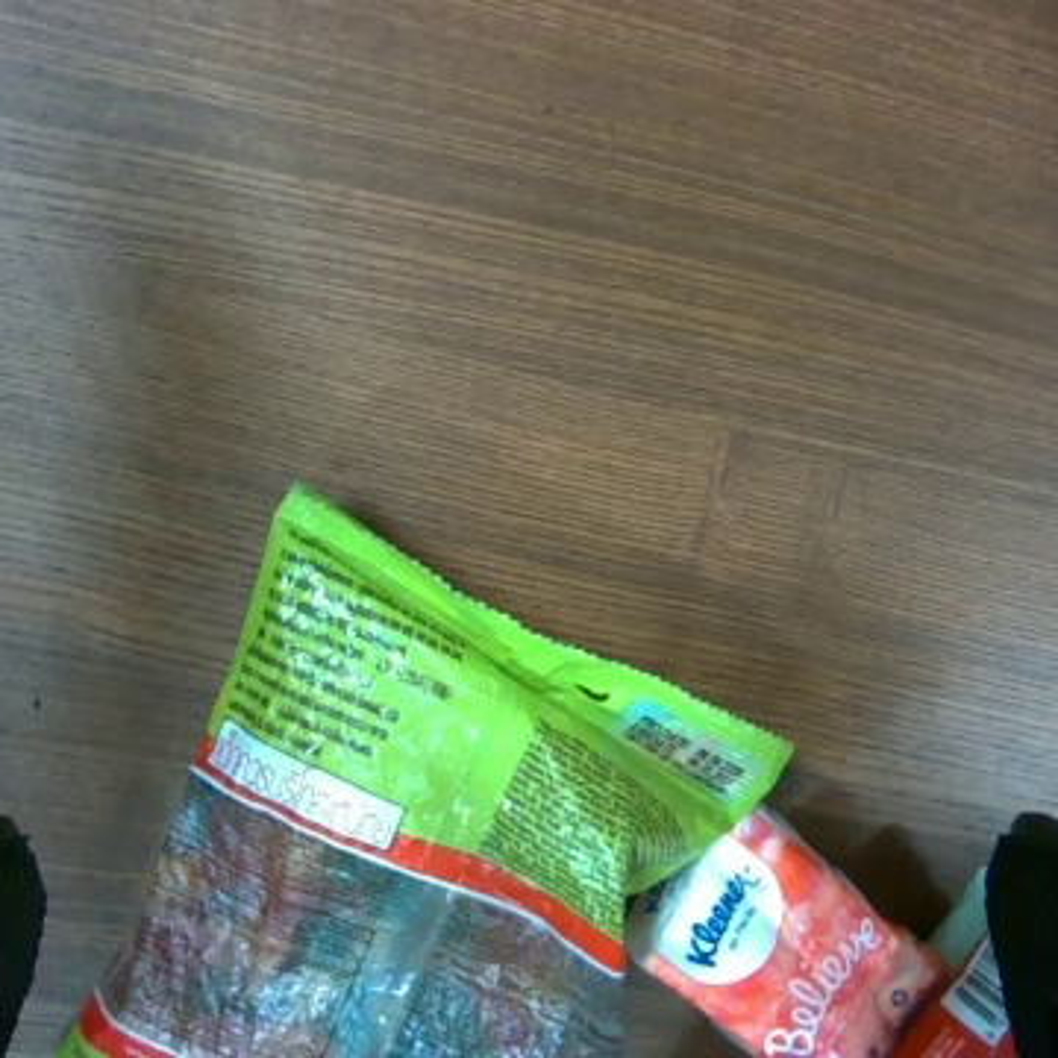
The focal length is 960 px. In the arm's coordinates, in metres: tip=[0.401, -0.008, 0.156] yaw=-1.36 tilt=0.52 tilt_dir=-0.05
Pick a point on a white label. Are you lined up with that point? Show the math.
White label: at (292, 783)
Where the gripper would land: (431, 699)
Error right in the picture: about -0.031 m
Error up in the picture: about -0.020 m
Picture right, in the arm's axes = (cos(yaw), sin(yaw)) = (cos(-1.36), sin(-1.36)) = (0.209, -0.978)
Picture up, in the arm's axes = (-sin(yaw), cos(yaw)) = (0.978, 0.209)
Move = error right * picture right + error up * picture up = -0.031 * (0.209, -0.978) + (-0.020) * (0.978, 0.209) = (-0.026, 0.026) m
Target = tip + move = (0.401, -0.008) + (-0.026, 0.026) = (0.375, 0.018) m
Length of the move = sqrt((-0.026)^2 + 0.026^2) = 0.037 m
Lined up (within 0.02 m)? 0.037 >= 0.02, so no
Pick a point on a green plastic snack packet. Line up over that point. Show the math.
Green plastic snack packet: at (462, 780)
Where the gripper would land: (431, 699)
Error right in the picture: about 0.008 m
Error up in the picture: about -0.018 m
Picture right, in the arm's axes = (cos(yaw), sin(yaw)) = (cos(-1.36), sin(-1.36)) = (0.209, -0.978)
Picture up, in the arm's axes = (-sin(yaw), cos(yaw)) = (0.978, 0.209)
Move = error right * picture right + error up * picture up = 0.008 * (0.209, -0.978) + (-0.018) * (0.978, 0.209) = (-0.016, -0.012) m
Target = tip + move = (0.401, -0.008) + (-0.016, -0.012) = (0.385, -0.020) m
Length of the move = sqrt((-0.016)^2 + (-0.012)^2) = 0.02000 m
Lined up already (within 0.02 m)? 0.02000 >= 0.02, so no
